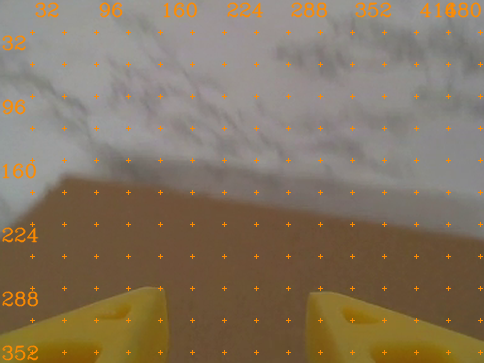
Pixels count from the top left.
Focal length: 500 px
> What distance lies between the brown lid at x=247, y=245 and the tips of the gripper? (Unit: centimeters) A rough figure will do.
20 centimeters
